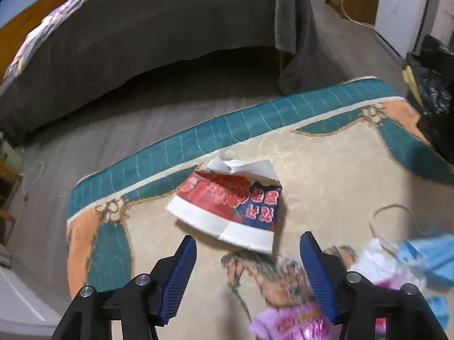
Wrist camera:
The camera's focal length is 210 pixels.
[request] How wide is the crushed paper cup near (229, 200), so I know how far to open the claw? Round it.
[reply] Maybe 7cm.
[request] Depth-wise, which is further back, the grey cover near (248, 11) or the patterned rug near (347, 151)?
[reply] It would be the grey cover.
[request] What's the distance to the crushed paper cup near (229, 200) from the camera position? Round it.
[reply] Depth: 17cm.
